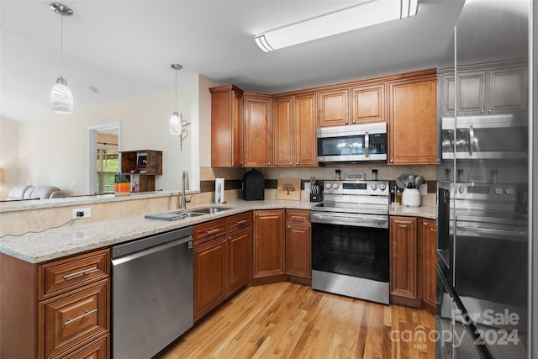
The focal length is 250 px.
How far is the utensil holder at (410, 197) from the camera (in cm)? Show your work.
Opposite edges: (401, 197), (421, 197)
Physical span: about 21.3 cm
Span in pixels = 421 - 401 = 20 px
Depth = focal length * physical span / span in pixels = 250 * 21.3 / 20 = 266.2 cm
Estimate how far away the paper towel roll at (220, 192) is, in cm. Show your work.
Opposite edges: (219, 177), (219, 204)
Physical span: about 32.9 cm
Span in pixels = 204 - 177 = 27 px
Depth = focal length * physical span / span in pixels = 250 * 32.9 / 27 = 304.6 cm
